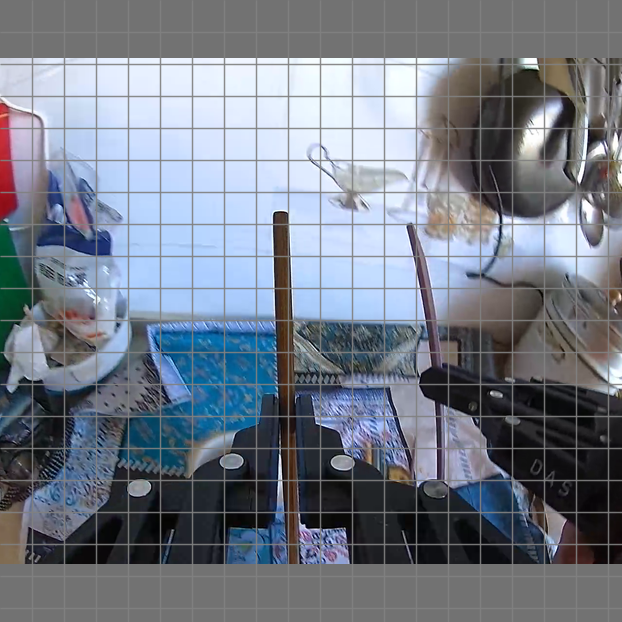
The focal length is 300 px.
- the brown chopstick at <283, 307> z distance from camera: 0.133 metres
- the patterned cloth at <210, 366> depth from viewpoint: 0.449 metres
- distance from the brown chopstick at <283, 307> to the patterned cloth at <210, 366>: 0.359 metres
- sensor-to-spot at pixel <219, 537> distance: 0.050 metres
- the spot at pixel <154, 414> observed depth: 0.359 metres
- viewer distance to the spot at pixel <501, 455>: 0.084 metres
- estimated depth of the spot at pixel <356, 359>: 0.524 metres
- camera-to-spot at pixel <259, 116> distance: 0.296 metres
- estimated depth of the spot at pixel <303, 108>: 0.295 metres
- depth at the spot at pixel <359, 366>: 0.512 metres
